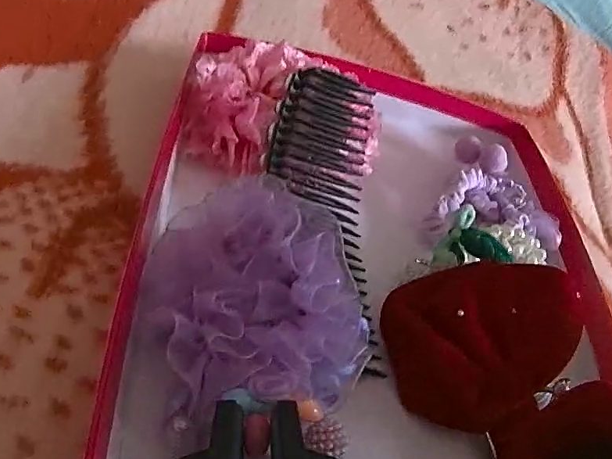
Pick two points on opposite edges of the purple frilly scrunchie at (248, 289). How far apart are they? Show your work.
Real size ≈ 6.5 cm
Opposite edges: (145, 335), (350, 275)
Size in the image = √((350 − 145)² + (335 − 275)²) = 214 px
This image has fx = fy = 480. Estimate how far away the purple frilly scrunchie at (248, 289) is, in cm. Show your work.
Distance from the camera = focal length × real size ÷ size in the image = 480 × 6.5 ÷ 214 = 14.6 cm
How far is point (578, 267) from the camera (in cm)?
20.8
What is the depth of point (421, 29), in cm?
33.1
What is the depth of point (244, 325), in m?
0.135
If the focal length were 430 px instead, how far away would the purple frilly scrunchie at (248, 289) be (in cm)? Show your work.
Distance from the camera = focal length × real size ÷ size in the image = 430 × 6.5 ÷ 214 = 13.1 cm
